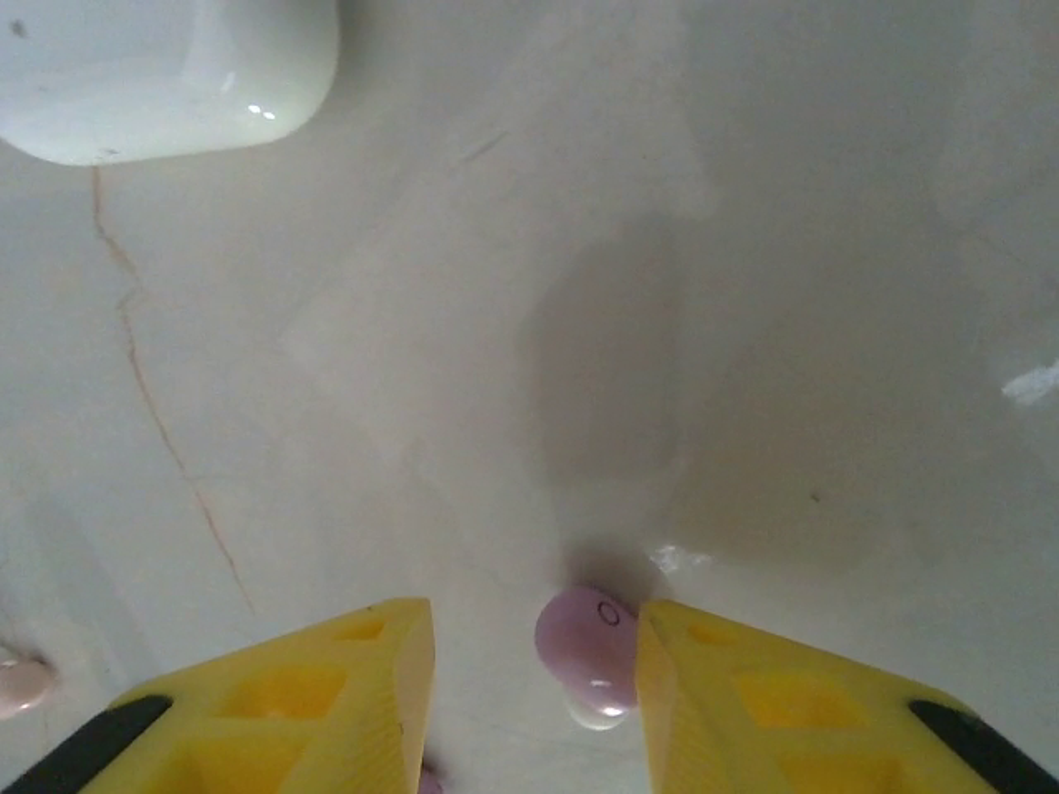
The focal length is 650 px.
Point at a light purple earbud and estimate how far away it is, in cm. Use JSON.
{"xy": [591, 650], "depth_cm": 9.8}
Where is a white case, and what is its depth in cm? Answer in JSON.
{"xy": [166, 75], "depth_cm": 7.7}
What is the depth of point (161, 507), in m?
0.144
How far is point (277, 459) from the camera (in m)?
0.125
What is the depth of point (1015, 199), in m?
0.069
